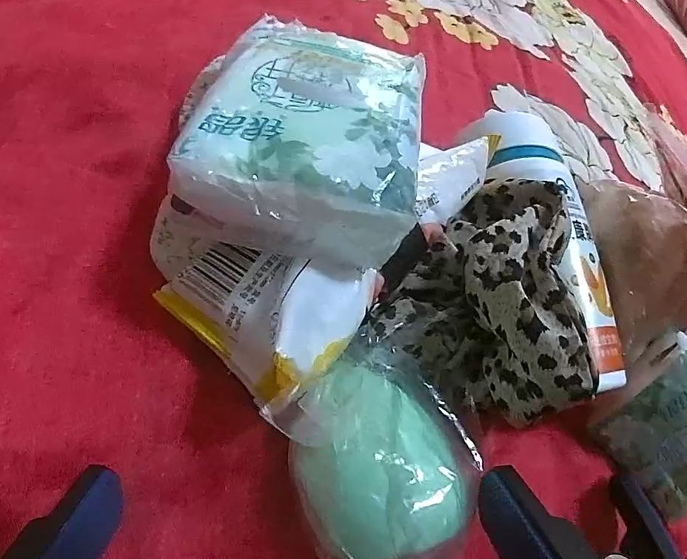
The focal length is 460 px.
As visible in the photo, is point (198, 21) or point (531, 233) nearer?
point (531, 233)

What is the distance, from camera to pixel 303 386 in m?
0.098

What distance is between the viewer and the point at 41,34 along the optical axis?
0.147 m

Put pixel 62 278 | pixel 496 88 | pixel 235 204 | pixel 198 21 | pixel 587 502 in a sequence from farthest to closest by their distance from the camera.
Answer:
pixel 496 88 → pixel 198 21 → pixel 587 502 → pixel 62 278 → pixel 235 204

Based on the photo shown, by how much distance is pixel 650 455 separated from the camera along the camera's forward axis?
140 millimetres

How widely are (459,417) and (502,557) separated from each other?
4.6cm

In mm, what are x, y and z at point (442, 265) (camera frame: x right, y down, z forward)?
(29, -4, 134)

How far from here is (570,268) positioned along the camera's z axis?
14.1cm

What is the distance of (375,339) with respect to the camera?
0.127m

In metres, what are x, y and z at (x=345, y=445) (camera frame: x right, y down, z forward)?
(0.001, 0.038, 0.100)

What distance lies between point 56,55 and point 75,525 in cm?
17.3

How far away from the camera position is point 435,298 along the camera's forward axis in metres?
0.136

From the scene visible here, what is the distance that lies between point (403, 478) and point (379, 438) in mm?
11

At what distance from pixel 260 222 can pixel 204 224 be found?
1.5 cm

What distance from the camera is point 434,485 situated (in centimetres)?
10.0

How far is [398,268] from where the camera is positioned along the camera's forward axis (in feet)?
0.424

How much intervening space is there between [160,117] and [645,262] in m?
0.185

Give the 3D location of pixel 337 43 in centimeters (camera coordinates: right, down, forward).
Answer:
(-0.1, -6.9, 12.1)

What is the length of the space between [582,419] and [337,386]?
4.43 inches

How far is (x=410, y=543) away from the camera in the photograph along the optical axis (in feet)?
0.301

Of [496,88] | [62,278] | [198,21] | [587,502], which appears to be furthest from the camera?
[496,88]

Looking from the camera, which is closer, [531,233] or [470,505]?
[470,505]

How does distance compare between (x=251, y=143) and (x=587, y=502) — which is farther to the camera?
(x=587, y=502)
